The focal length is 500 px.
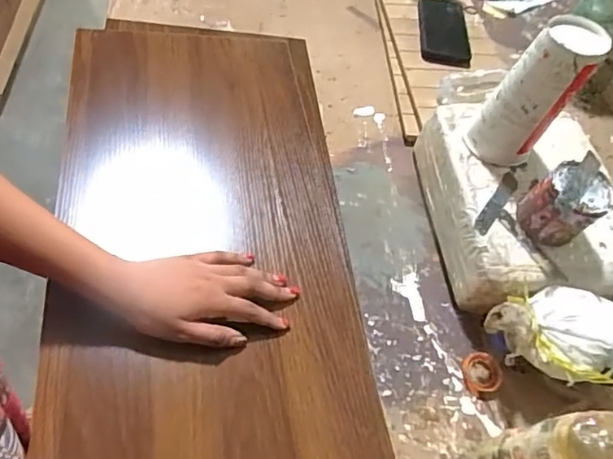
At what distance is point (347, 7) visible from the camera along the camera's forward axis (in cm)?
98.2

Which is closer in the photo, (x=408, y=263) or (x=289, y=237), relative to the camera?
(x=289, y=237)

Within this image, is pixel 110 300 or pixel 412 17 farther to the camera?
pixel 412 17

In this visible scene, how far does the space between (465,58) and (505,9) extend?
1.105 ft

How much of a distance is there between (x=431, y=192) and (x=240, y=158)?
0.873 feet

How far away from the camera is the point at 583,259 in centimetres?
61.1

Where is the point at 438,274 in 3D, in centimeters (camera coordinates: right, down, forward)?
(16.6, 5.6, 69.5)

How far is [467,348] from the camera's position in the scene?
2.109 feet

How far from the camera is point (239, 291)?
1.660 ft

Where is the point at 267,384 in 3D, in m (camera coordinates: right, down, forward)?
(-0.041, 0.149, 0.503)

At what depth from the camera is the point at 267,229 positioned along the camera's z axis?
0.596m

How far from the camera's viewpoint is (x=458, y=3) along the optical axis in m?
1.008

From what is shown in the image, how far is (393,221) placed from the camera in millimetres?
725

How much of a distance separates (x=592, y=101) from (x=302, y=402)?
77.8 cm

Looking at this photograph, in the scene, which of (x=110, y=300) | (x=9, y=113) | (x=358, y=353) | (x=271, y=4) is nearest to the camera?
(x=110, y=300)

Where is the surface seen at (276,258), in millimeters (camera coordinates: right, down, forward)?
(-37, 32, 577)

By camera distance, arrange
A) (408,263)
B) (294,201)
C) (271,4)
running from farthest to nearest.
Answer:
1. (271,4)
2. (408,263)
3. (294,201)

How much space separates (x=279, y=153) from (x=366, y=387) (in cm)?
30.5

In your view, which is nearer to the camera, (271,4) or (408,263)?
(408,263)

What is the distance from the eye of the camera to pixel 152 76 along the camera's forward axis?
706 millimetres

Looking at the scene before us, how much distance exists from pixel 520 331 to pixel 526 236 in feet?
0.389

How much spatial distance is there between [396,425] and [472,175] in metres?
0.307

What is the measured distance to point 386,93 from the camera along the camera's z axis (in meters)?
0.849
